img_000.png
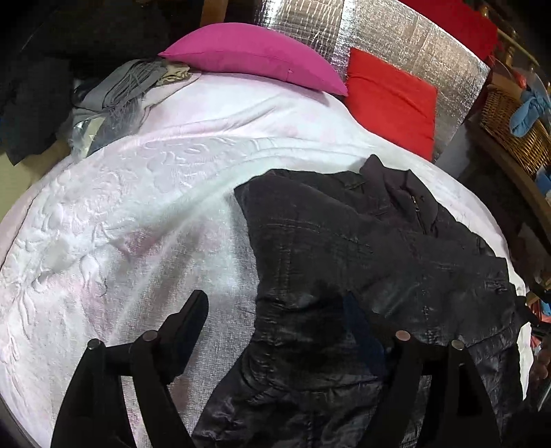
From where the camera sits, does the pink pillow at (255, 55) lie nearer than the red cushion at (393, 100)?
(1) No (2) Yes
(2) Yes
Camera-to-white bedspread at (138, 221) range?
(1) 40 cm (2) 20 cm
(2) 20 cm
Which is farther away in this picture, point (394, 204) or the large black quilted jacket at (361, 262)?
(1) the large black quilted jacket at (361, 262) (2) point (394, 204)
(2) point (394, 204)
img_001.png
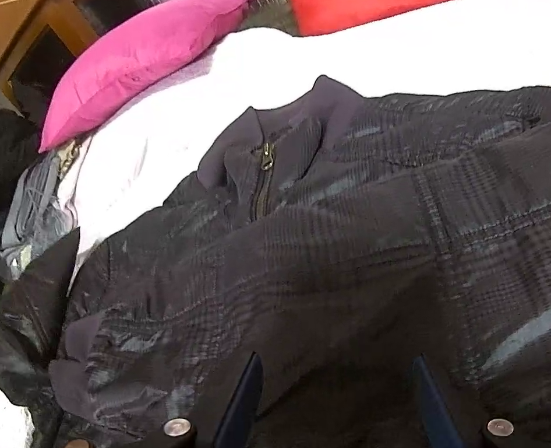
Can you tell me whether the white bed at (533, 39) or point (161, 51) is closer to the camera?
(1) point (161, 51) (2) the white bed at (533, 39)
(2) the white bed at (533, 39)
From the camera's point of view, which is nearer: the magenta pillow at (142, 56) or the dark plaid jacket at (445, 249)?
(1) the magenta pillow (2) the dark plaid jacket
(2) the dark plaid jacket
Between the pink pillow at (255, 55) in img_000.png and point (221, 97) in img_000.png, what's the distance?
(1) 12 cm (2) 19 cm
(1) 12 cm
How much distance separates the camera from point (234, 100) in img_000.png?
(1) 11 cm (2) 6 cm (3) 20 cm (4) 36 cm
(4) 36 cm
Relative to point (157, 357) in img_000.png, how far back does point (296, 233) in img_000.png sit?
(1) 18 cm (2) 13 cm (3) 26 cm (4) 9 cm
(4) 9 cm
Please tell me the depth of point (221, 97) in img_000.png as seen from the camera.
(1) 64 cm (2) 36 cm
(2) 36 cm
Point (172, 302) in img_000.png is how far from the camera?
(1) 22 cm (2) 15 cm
(2) 15 cm
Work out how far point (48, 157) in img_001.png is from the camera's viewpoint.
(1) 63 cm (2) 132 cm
(1) 63 cm
